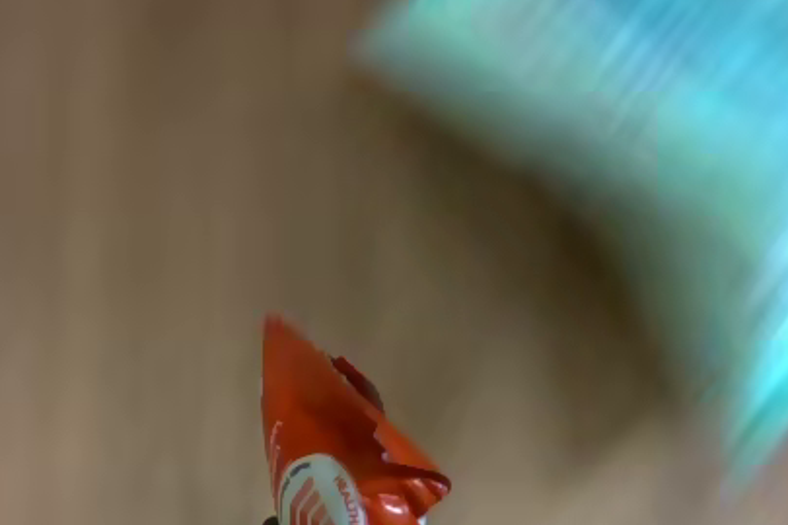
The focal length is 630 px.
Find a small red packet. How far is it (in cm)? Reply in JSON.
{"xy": [360, 485], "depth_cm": 7.8}
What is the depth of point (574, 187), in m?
0.145
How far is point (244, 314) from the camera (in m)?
0.168
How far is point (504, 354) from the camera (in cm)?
14.4
